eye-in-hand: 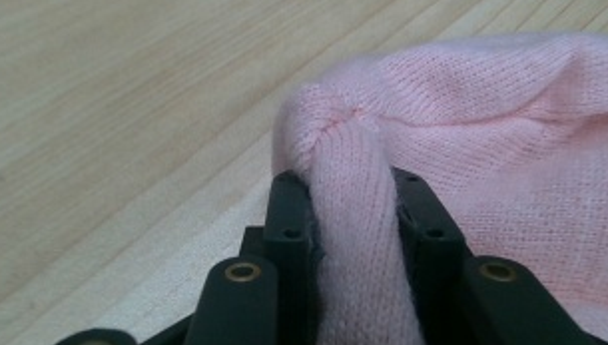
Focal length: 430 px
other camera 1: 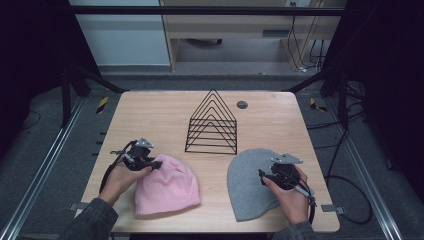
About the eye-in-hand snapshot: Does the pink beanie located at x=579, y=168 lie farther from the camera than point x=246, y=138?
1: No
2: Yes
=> 1: No
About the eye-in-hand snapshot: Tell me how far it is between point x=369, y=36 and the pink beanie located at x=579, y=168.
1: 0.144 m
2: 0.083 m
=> 2: 0.083 m
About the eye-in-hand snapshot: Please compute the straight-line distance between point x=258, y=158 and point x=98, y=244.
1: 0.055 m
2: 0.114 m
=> 1: 0.055 m
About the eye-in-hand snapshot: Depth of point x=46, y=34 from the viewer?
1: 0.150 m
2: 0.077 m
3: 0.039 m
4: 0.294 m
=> 1: 0.150 m
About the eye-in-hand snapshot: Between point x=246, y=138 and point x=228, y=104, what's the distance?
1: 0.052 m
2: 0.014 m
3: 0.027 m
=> 2: 0.014 m
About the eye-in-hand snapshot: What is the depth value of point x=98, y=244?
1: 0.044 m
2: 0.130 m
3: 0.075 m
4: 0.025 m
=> 2: 0.130 m
